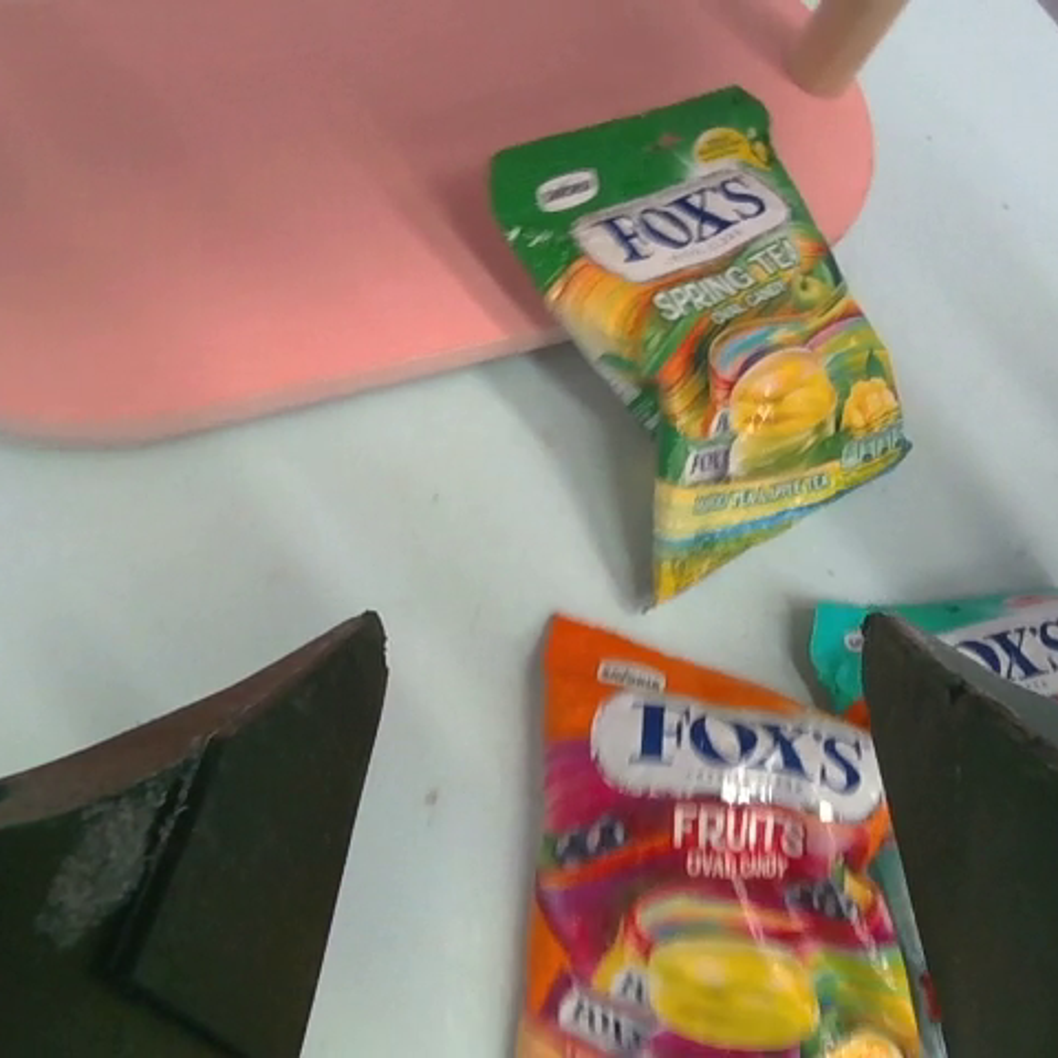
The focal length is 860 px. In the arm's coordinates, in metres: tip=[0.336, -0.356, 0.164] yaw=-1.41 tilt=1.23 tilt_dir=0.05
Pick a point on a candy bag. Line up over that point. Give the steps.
Candy bag: pixel (660, 225)
Going straight down, the gripper lands at: (489, 731)
Error right in the picture ≈ 0.041 m
Error up in the picture ≈ 0.166 m
Picture right, in the arm's axes = (cos(yaw), sin(yaw)) = (cos(-1.41), sin(-1.41)) = (0.160, -0.987)
Picture up, in the arm's axes = (-sin(yaw), cos(yaw)) = (0.987, 0.160)
Move = error right × picture right + error up × picture up = 0.041 × (0.160, -0.987) + 0.166 × (0.987, 0.160) = (0.170, -0.014) m
Target = tip + move = (0.336, -0.356) + (0.170, -0.014) = (0.506, -0.370) m
Length of the move = √(0.170² + (-0.014)²) = 0.171 m
Lined up before the move (within 0.02 m)? 0.171 ≥ 0.02, so no
